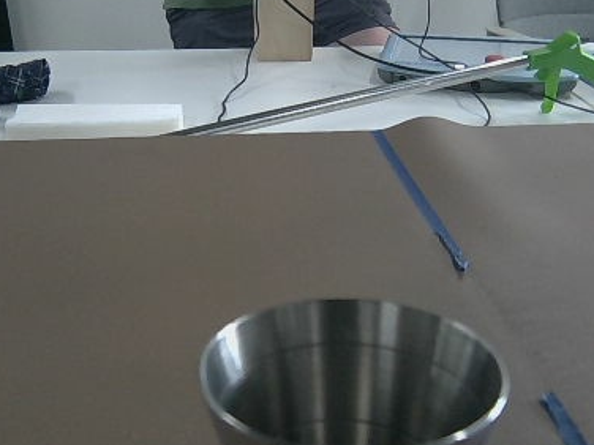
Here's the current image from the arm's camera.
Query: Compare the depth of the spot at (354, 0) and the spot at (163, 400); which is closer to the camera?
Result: The spot at (163, 400).
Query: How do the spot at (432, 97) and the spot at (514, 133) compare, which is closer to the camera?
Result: The spot at (514, 133).
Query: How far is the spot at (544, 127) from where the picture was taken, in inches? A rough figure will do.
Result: 27 inches.
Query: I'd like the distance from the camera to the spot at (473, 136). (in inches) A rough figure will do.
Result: 26 inches.
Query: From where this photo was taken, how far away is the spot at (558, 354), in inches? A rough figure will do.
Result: 15 inches.
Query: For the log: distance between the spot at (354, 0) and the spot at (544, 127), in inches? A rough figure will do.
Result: 35 inches.
